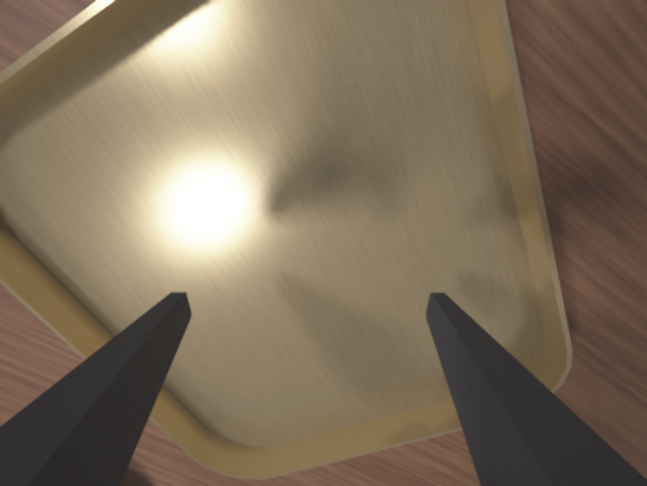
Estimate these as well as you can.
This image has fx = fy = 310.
Shift the hand to face the tray at pixel <282, 211>: how much over and up or down, in centimeters?
Answer:
Left 1.5 cm, then up 1.5 cm.
what in-plane offset gets the end effector aligned with the spot at <72, 79> in the wrist cam view
Report lengths in centimeters.
Answer:
Left 10.3 cm, then up 7.4 cm.
How far forward along the gripper's axis does the tray at pixel <282, 211> sit relative to the gripper's fingertips, in centimeters?
Answer:
5.3 cm.
sideways and vertical correction to aim the gripper at the spot at <393, 339>, in centimeters?
Answer:
Right 4.9 cm, then down 6.8 cm.
